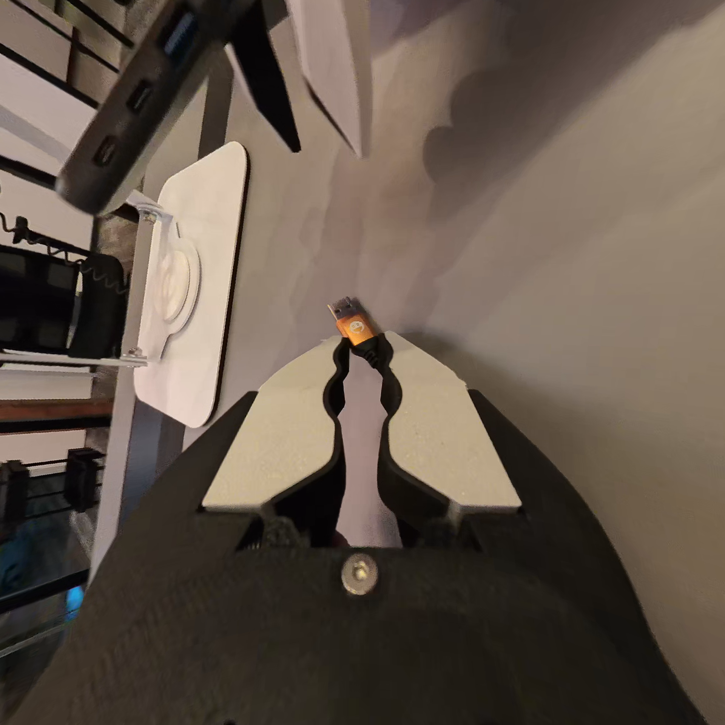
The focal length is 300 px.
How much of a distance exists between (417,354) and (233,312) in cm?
16.8

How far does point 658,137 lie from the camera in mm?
94

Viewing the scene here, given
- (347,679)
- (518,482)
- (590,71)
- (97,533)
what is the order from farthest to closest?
1. (97,533)
2. (590,71)
3. (518,482)
4. (347,679)

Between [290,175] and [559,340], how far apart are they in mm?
187

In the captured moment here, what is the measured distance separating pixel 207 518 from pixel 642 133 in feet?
0.530

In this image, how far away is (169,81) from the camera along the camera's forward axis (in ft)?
0.260

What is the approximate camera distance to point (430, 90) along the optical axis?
5.58 inches

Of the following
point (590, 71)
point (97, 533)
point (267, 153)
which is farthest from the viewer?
point (97, 533)

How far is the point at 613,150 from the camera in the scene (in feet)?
0.328

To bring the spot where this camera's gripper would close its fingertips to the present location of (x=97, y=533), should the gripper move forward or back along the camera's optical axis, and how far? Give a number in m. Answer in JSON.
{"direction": "forward", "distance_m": 0.220}

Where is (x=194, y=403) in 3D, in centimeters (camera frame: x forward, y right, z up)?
(24.2, -13.4, -3.2)

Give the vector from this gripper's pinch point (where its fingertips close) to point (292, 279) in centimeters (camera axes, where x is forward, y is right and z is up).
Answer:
(4.8, -4.4, 4.2)

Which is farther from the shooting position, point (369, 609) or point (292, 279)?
point (292, 279)

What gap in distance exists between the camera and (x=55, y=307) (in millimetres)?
1475

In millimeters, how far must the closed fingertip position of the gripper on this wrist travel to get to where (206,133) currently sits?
275

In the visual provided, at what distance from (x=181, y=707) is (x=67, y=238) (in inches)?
177.76

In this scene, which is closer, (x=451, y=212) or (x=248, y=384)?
(x=451, y=212)

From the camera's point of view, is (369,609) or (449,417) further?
(449,417)

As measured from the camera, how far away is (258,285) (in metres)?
0.211

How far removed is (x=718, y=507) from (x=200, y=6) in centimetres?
18.5

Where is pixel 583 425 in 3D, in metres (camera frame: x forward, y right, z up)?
(0.100, 0.072, -0.021)

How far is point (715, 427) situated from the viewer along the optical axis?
0.083 metres

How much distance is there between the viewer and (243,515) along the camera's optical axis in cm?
6.1

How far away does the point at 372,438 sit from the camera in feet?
0.483

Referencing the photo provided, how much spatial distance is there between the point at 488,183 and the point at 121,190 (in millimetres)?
129

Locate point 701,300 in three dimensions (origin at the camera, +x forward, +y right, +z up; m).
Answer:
(0.086, 0.096, 0.018)

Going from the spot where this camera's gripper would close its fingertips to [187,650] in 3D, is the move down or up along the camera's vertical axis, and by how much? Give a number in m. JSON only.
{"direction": "down", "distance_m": 0.050}
